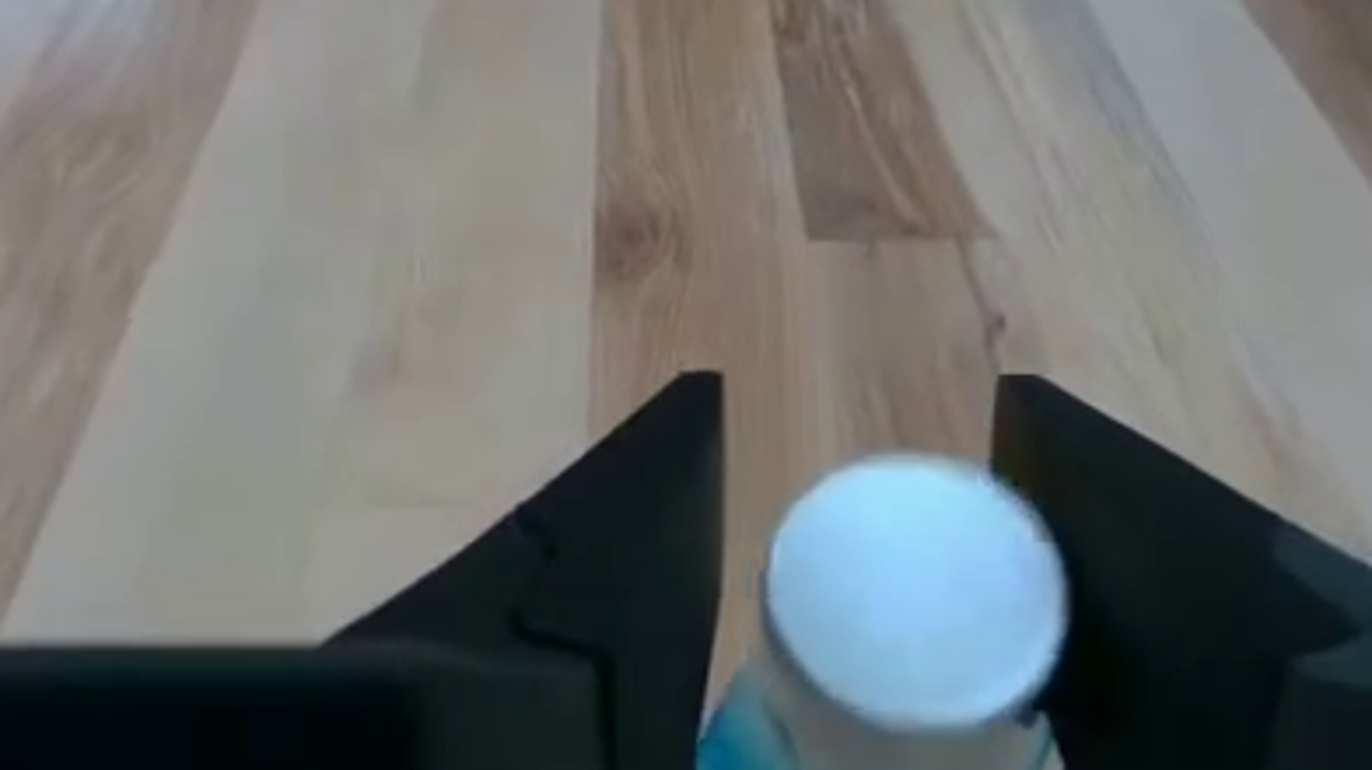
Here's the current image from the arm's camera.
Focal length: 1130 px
The estimated width of the white cap @ (911, 589) is 0.022 meters.
The white cap @ (911, 589) sits 0.080 meters from the camera.
